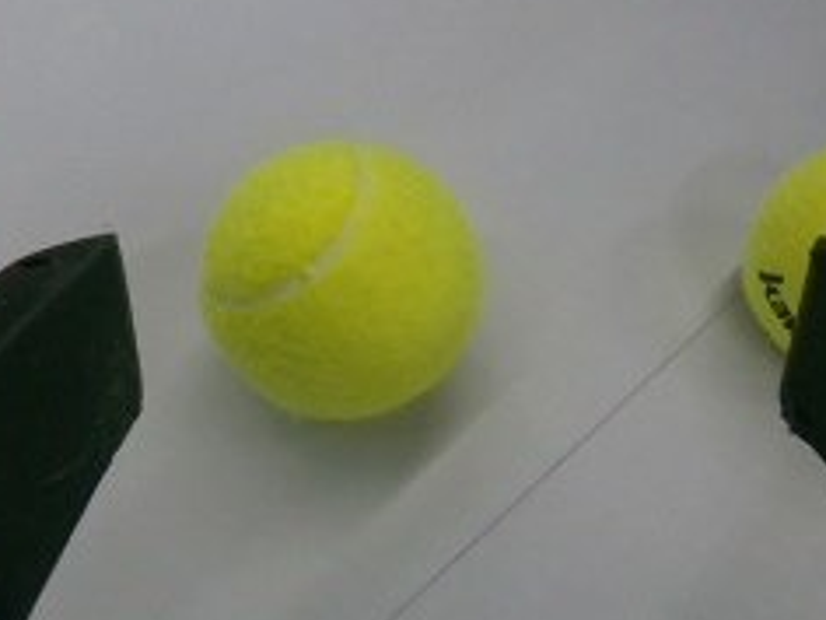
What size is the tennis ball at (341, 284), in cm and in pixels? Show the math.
Real span ~ 6.2 cm
Endpoints: (276, 154), (402, 405)
Span in pixels = sqrt((402 - 276)**2 + (405 - 154)**2) = 281 px
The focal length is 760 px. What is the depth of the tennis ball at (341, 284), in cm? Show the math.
Depth = focal length * real span / span in pixels = 760 * 6.2 / 281 = 16.8 cm
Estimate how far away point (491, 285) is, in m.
0.227
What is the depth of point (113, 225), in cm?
22.4
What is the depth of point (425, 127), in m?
0.254
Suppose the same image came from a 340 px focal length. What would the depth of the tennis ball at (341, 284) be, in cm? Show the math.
Depth = focal length * real span / span in pixels = 340 * 6.2 / 281 = 7.5 cm
